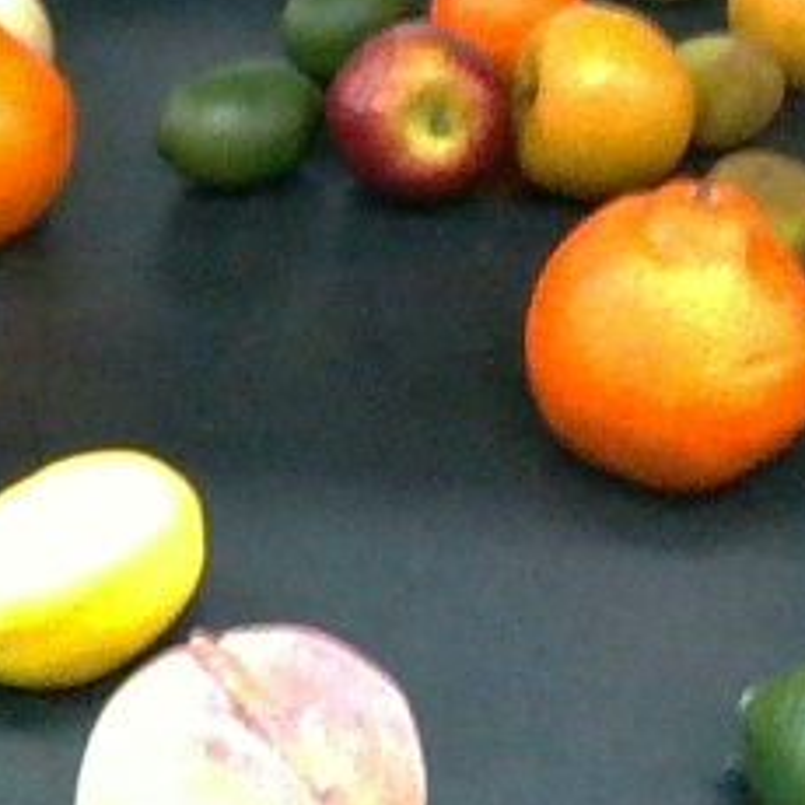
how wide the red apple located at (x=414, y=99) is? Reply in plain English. Probably around 8.2 cm.
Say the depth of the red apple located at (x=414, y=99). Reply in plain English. 62.7 cm from the camera.
